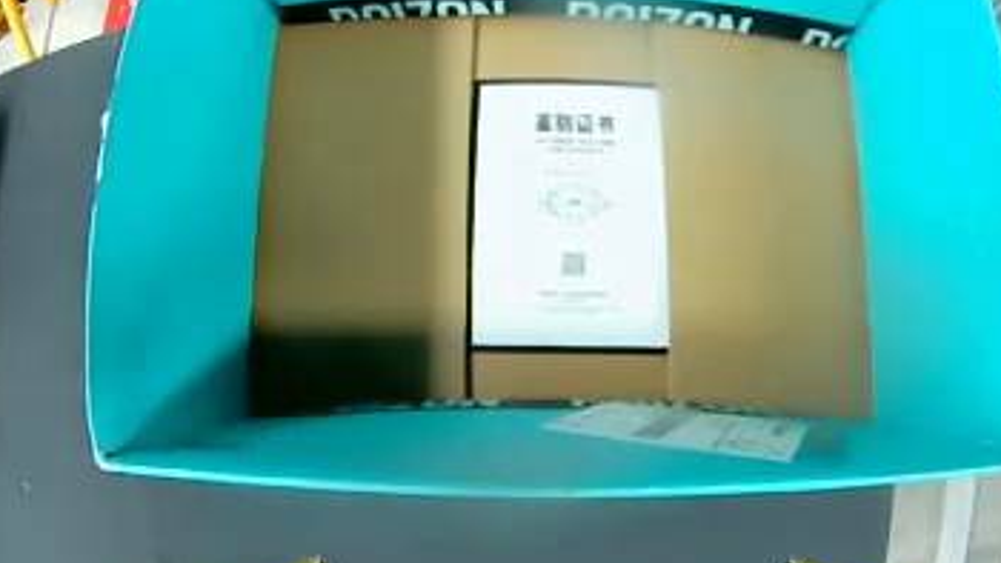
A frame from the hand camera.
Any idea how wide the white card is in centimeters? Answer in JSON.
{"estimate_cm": 11.3}
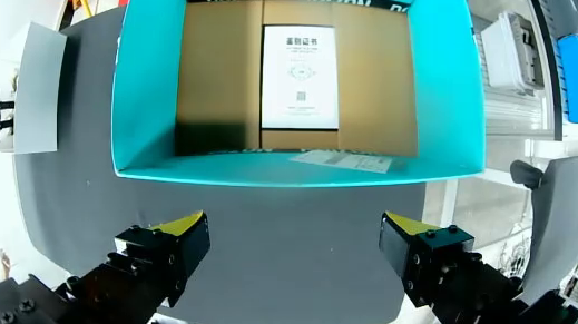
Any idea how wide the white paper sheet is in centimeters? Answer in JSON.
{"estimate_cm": 11.3}
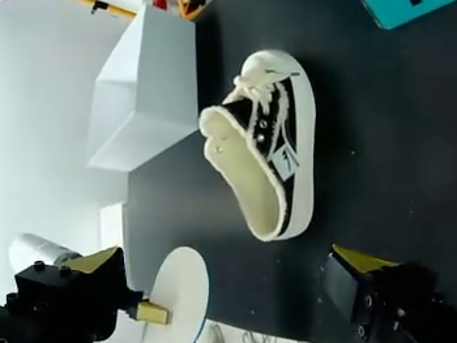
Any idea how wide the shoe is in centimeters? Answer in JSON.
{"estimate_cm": 13.6}
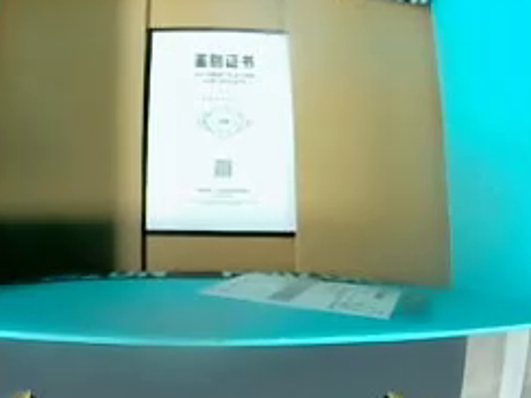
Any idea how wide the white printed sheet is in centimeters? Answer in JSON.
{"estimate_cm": 11.3}
